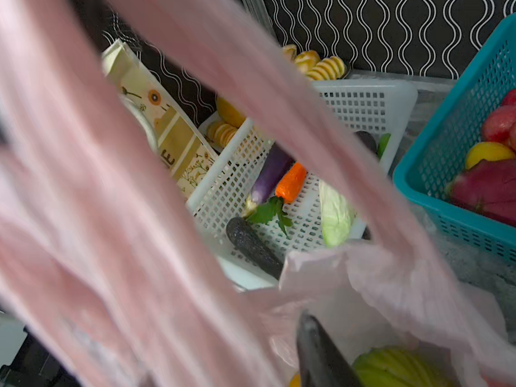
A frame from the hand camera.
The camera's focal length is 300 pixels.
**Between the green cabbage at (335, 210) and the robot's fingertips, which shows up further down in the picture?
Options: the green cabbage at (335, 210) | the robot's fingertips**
the robot's fingertips

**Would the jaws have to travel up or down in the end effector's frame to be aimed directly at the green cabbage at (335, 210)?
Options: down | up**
down

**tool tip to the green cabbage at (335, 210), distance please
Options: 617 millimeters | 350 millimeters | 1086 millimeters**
350 millimeters

